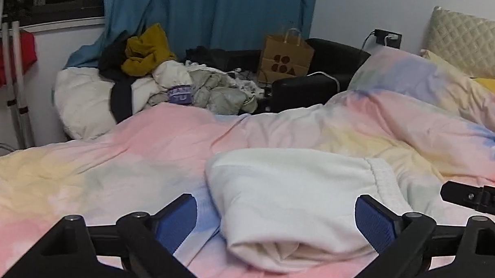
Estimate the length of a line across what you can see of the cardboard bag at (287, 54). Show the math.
Real size: about 32.4 cm
Endpoints: (260, 61), (312, 49)
Size in the image = sqrt((312 - 260)^2 + (61 - 49)^2) = 53 px
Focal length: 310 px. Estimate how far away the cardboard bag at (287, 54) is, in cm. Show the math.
Distance from the camera = focal length * real size / size in the image = 310 * 32.4 / 53 = 189.5 cm
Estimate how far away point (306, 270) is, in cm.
47.2
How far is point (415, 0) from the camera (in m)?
1.602
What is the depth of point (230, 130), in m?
0.781
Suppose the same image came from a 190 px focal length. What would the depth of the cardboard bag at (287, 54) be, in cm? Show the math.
Distance from the camera = focal length * real size / size in the image = 190 * 32.4 / 53 = 116.2 cm
